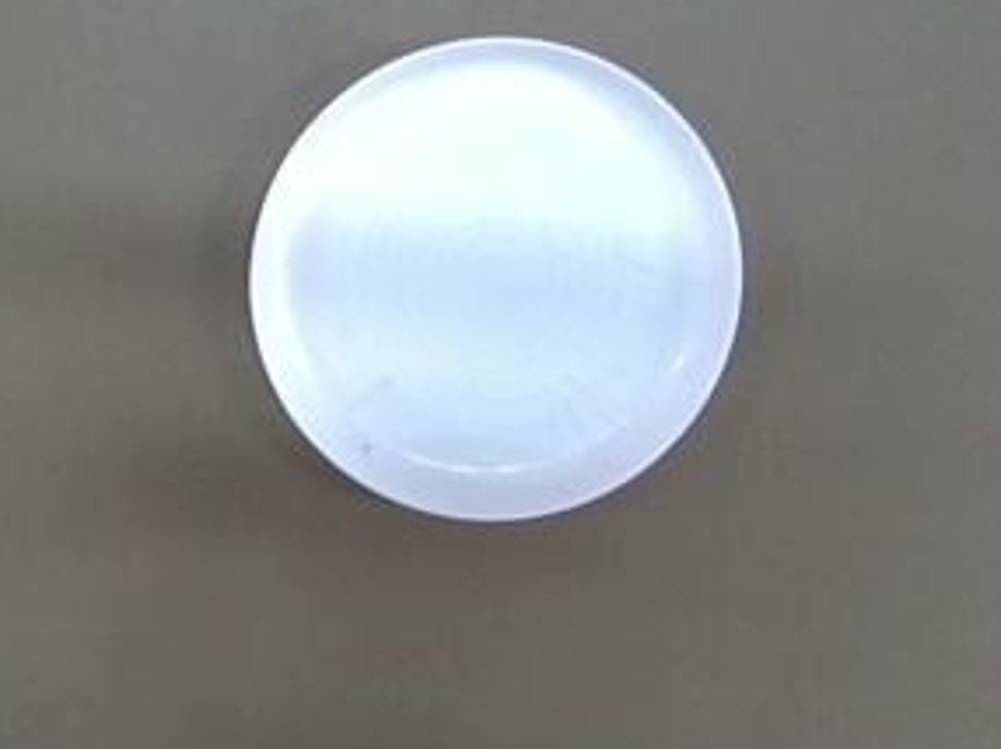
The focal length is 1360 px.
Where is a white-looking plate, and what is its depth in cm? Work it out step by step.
Pixel: (498, 246)
Opposite edges: (389, 494), (605, 62)
Size in pixels = sqrt((605 - 389)**2 + (494 - 62)**2) = 483 px
Actual size ~ 18.5 cm
Distance from the camera = focal length * actual size / size in pixels = 1360 * 18.5 / 483 = 52.1 cm
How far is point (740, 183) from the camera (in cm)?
51.8
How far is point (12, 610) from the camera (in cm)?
55.7
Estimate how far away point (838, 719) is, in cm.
56.3
